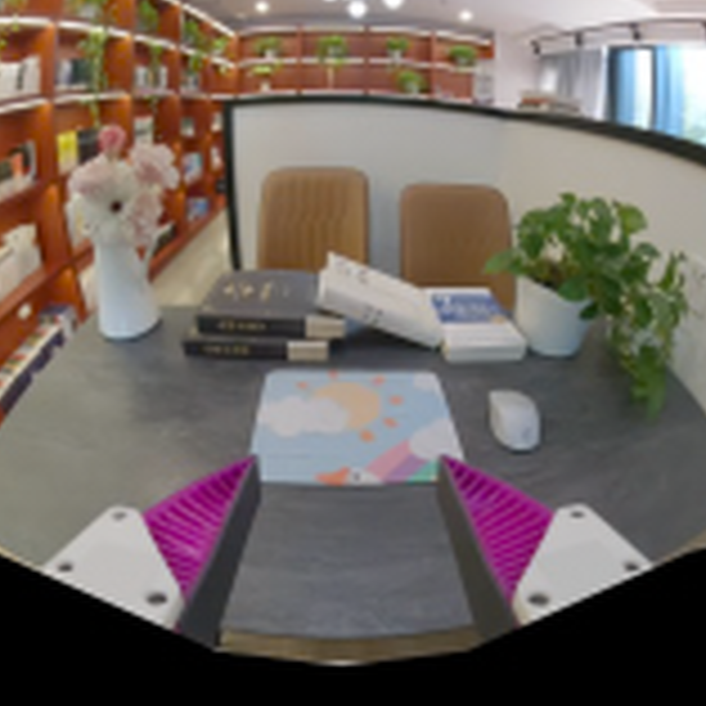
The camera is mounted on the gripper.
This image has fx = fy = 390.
<question>I'd like to know how much farther the spot at (514, 24) is than the small white mouse at (514, 420) from where the camera is. Reply in plain English.</question>
<answer>The depth of the spot at (514, 24) minus the depth of the small white mouse at (514, 420) comes out to 2.289 m.</answer>
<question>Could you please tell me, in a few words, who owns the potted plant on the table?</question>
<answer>Sorry, the photo can't show that.</answer>
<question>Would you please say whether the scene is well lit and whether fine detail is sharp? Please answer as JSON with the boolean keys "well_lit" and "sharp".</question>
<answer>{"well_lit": true, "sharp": false}</answer>
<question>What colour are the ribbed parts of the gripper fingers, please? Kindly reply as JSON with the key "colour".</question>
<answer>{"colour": "magenta"}</answer>
